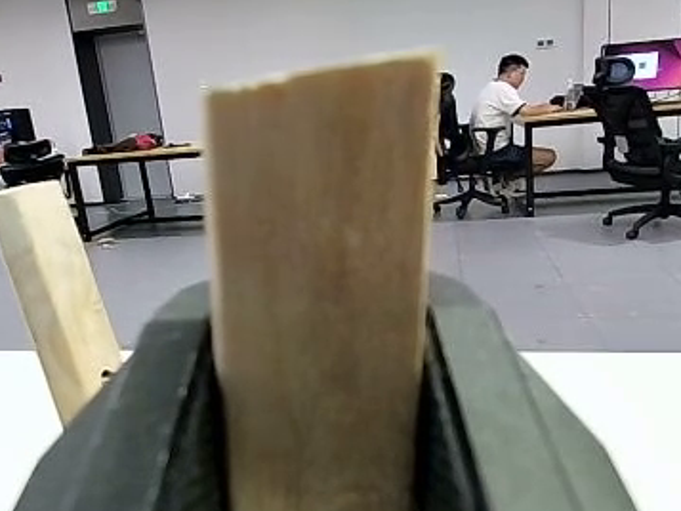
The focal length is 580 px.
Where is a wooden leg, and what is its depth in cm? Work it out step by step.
Position in the image: (317, 269)
Opposite edges: (214, 344), (422, 344)
Apparent size = 422 − 214 = 208 px
Real size ≈ 2.5 cm
Distance = focal length × real size ÷ apparent size = 580 × 2.5 ÷ 208 = 7.0 cm
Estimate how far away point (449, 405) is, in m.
0.063
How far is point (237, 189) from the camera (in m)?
0.064
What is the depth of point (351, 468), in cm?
7.2
